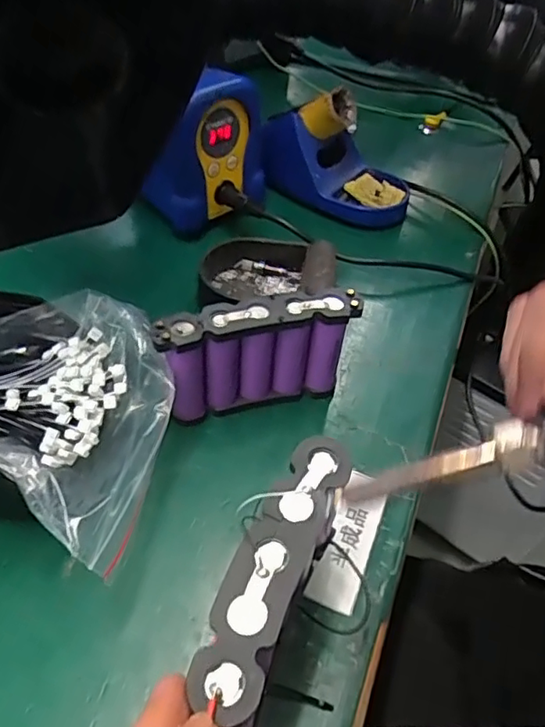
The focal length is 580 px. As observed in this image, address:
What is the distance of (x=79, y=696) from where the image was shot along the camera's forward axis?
257 mm

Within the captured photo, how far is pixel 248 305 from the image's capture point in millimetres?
328

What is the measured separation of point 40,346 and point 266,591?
0.674ft

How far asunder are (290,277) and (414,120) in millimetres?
364

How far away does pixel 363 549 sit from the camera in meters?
0.313

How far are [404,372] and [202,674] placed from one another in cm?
26.2

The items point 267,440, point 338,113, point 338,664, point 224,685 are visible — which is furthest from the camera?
point 338,113

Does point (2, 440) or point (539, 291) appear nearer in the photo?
point (539, 291)

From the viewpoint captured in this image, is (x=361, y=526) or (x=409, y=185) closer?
(x=361, y=526)

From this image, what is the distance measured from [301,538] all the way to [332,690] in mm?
97

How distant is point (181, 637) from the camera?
10.84 inches

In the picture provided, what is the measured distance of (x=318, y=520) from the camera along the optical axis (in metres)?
0.222

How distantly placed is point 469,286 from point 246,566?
349mm

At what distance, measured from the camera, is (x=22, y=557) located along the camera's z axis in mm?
297

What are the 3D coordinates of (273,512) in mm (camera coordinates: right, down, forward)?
(0, 57, 220)

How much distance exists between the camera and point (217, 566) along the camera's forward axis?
0.301 metres

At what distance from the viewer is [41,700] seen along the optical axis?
256 mm

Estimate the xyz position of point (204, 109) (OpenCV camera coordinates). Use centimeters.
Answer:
(-5.1, -19.0, 42.7)

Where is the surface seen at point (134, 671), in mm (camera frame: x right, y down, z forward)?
(-63, 141, 265)

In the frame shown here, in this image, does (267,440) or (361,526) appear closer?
(361,526)

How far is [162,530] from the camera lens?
12.26 inches

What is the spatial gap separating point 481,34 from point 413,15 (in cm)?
6.5

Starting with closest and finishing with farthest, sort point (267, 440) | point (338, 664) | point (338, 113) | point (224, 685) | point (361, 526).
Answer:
point (224, 685) → point (338, 664) → point (361, 526) → point (267, 440) → point (338, 113)
